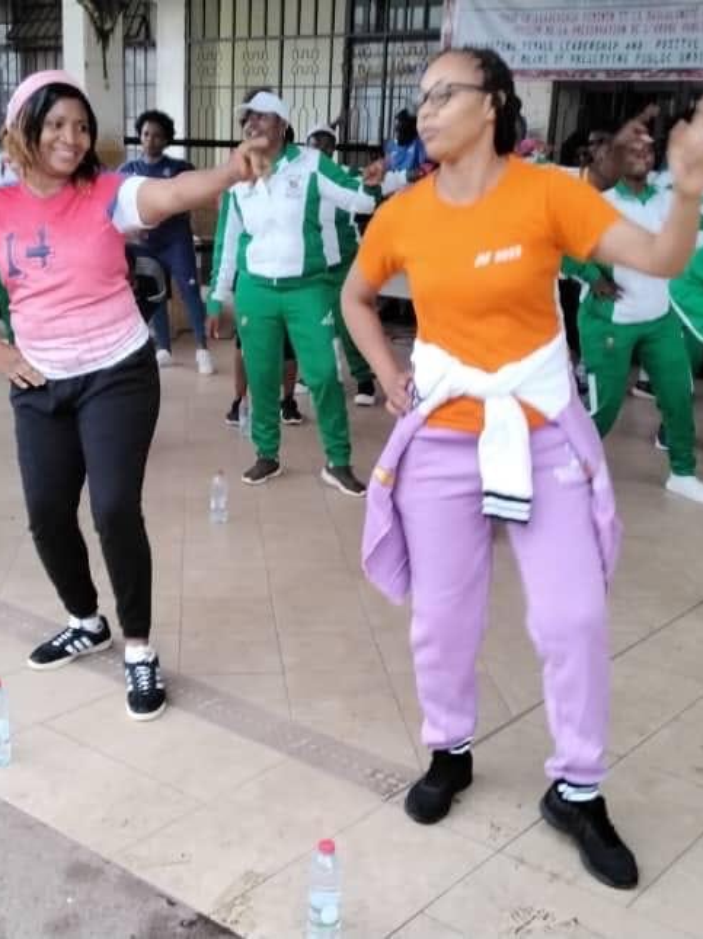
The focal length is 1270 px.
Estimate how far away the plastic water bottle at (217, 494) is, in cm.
602.3
